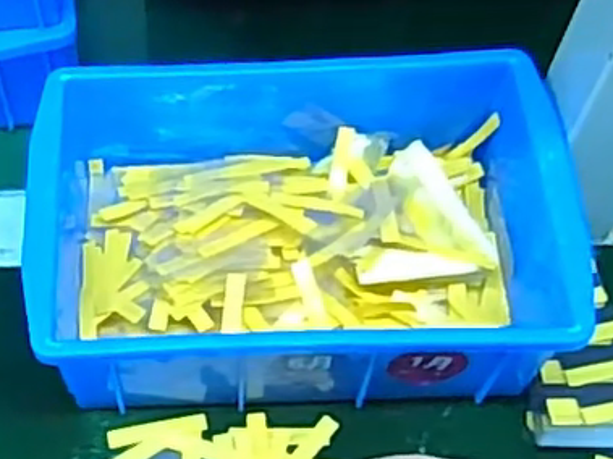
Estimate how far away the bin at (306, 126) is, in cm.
37.3
